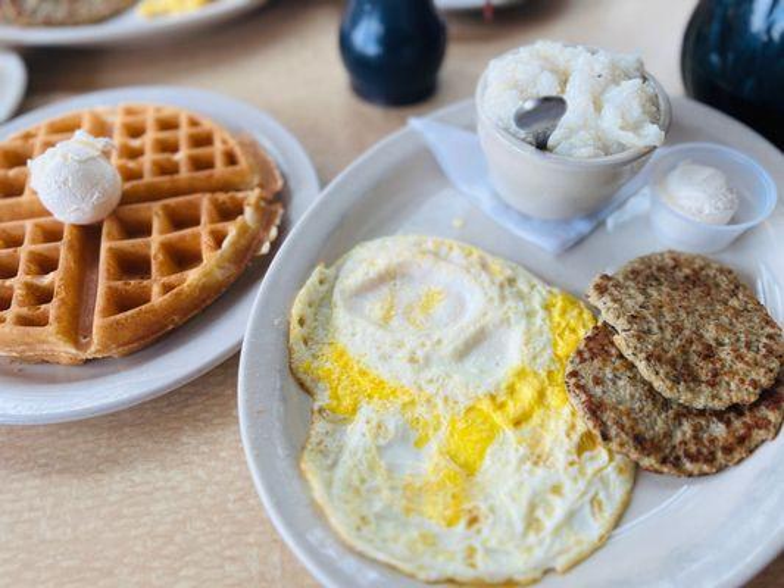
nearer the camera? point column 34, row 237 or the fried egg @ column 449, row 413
the fried egg @ column 449, row 413
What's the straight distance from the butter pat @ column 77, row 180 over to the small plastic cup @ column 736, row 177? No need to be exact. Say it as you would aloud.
thirty-five centimetres
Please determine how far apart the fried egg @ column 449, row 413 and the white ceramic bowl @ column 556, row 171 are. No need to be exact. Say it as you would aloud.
thirteen centimetres
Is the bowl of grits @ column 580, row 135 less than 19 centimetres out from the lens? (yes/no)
no
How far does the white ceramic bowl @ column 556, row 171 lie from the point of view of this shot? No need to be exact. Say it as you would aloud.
forty-seven centimetres
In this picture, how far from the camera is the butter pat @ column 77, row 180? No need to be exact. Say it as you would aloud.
forty-nine centimetres
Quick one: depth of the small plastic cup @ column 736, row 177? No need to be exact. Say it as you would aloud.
fifty-two centimetres
